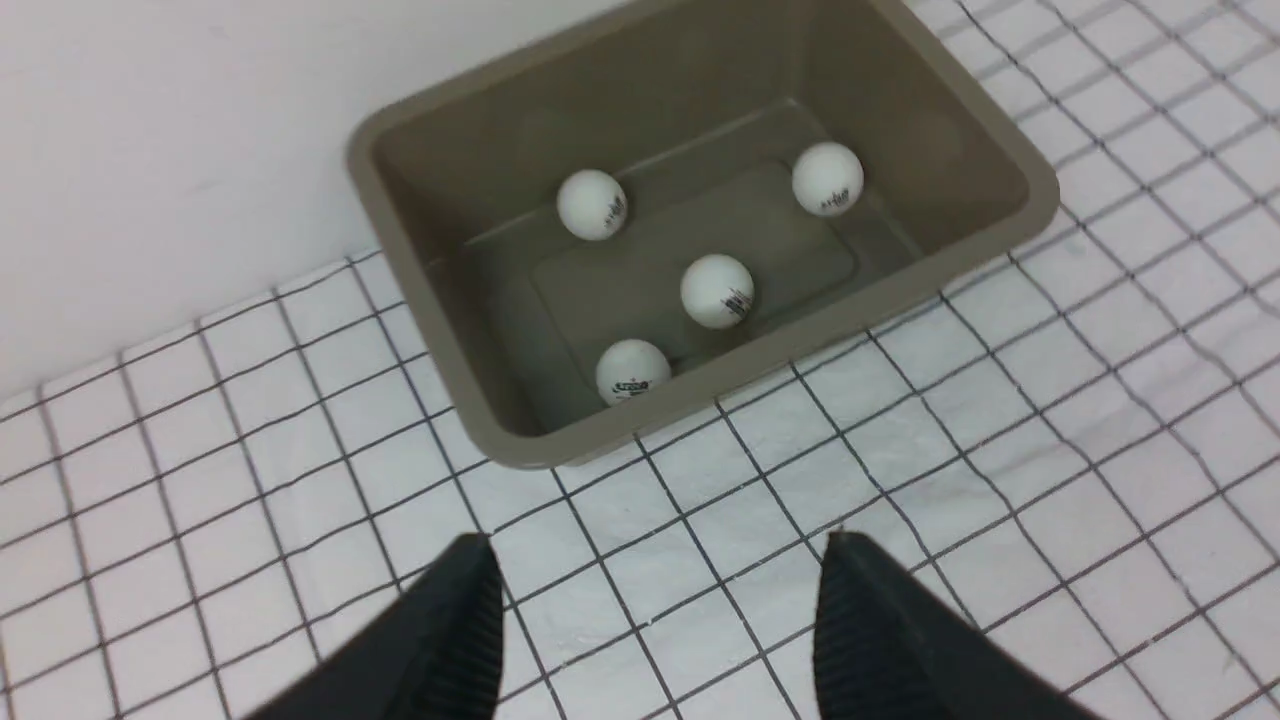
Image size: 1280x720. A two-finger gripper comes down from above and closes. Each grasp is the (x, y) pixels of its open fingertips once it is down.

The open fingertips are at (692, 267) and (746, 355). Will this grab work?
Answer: Yes

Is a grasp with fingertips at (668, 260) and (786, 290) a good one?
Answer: No

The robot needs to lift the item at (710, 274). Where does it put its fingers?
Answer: [[663, 307], [768, 312]]

